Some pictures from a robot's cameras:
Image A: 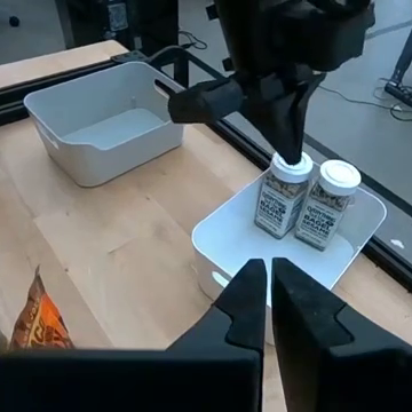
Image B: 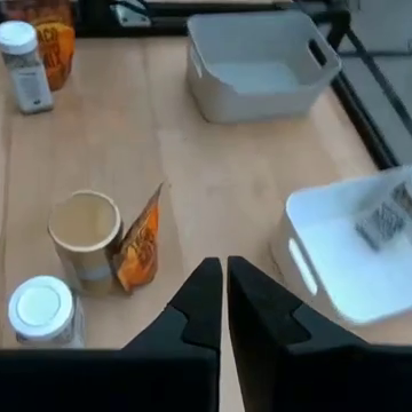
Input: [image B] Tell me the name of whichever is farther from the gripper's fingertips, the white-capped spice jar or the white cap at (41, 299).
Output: The white-capped spice jar.
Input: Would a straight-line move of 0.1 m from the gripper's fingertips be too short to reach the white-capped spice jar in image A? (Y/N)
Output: Y.
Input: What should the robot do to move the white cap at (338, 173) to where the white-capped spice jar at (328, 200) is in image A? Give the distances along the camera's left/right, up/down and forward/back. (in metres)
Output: 0.009 m to the left, 0.028 m down, 0.008 m forward.
